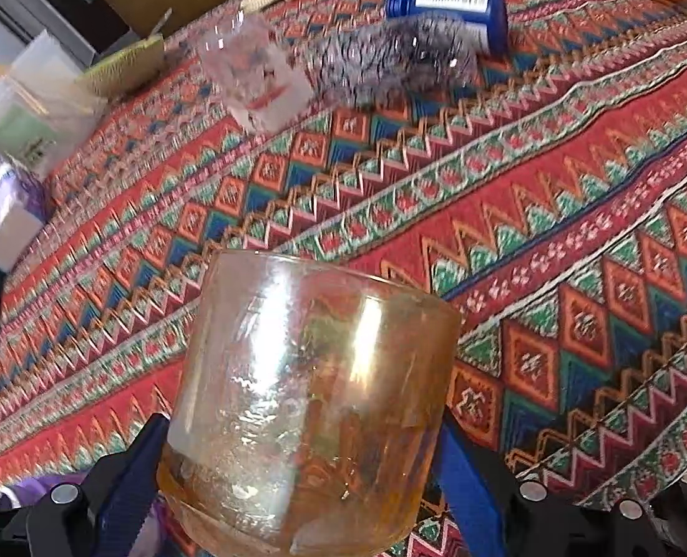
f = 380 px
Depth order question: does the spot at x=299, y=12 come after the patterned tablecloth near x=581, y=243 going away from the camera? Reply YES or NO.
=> YES
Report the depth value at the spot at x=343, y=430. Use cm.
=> It's about 7.9 cm away.
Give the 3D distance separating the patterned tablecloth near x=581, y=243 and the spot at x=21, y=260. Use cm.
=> About 58.6 cm.
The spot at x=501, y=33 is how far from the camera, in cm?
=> It's about 24.6 cm away.
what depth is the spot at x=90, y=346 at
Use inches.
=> Approximately 10.4 in.
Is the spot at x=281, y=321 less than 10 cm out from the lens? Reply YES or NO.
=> YES
